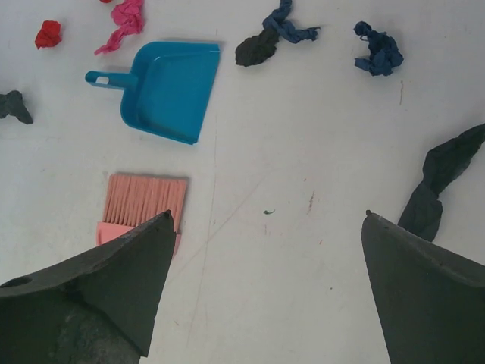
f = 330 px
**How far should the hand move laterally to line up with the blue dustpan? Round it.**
13cm left

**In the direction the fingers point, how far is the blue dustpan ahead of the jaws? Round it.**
about 28cm

